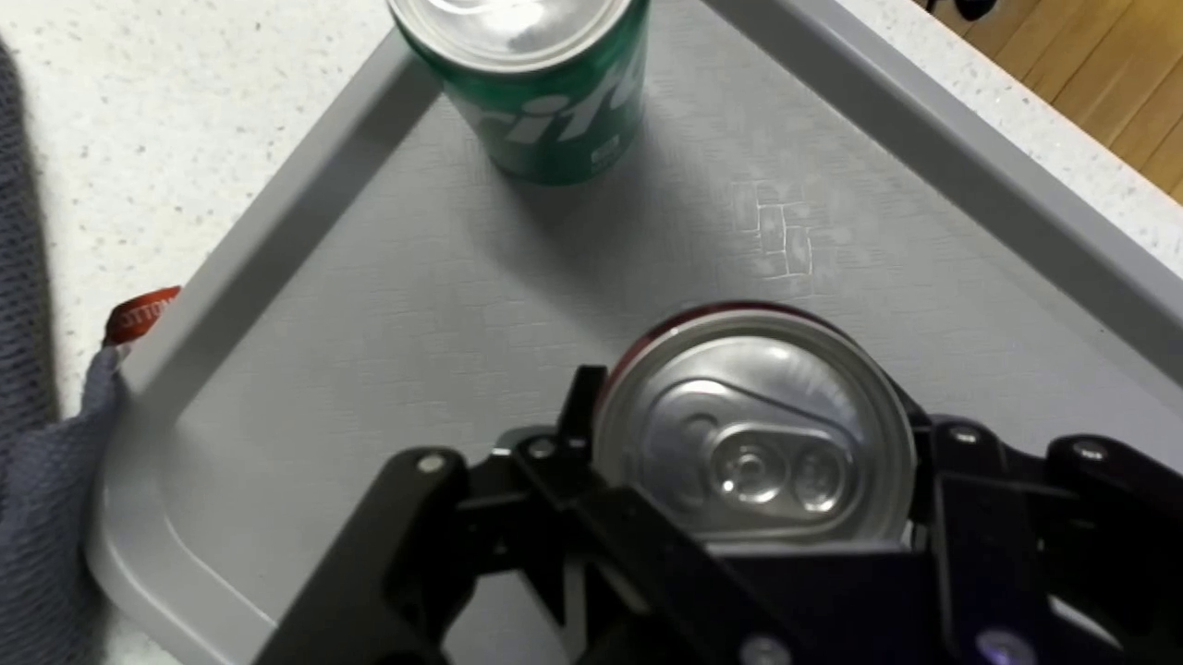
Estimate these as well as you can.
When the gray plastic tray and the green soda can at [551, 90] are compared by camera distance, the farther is the gray plastic tray.
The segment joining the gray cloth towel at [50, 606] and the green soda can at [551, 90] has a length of 22cm.
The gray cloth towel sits 21cm from the camera.
